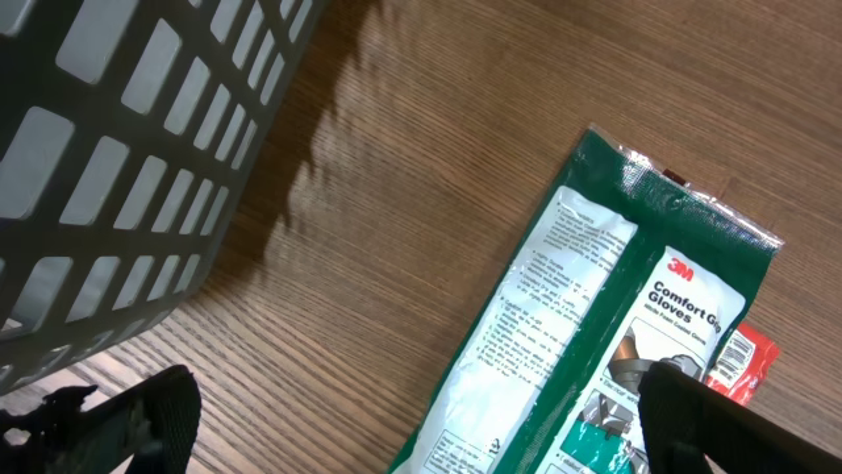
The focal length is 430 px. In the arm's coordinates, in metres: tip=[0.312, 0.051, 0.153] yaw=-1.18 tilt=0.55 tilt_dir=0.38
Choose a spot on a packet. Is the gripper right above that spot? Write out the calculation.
Packet: at (750, 354)
Where the gripper would land: (418, 319)
Error right in the image ~ 0.200 m
Error up in the image ~ -0.020 m
Image right, in the arm's axes = (cos(yaw), sin(yaw)) = (cos(-1.18), sin(-1.18)) = (0.381, -0.925)
Image up, in the arm's axes = (-sin(yaw), cos(yaw)) = (0.925, 0.381)
Move = error right * image right + error up * image up = 0.200 * (0.381, -0.925) + (-0.020) * (0.925, 0.381) = (0.058, -0.193) m
Target = tip + move = (0.312, 0.051) + (0.058, -0.193) = (0.370, -0.142) m
Length of the move = sqrt(0.058**2 + (-0.193)**2) = 0.202 m
Lined up (within 0.02 m)? 0.202 >= 0.02, so no
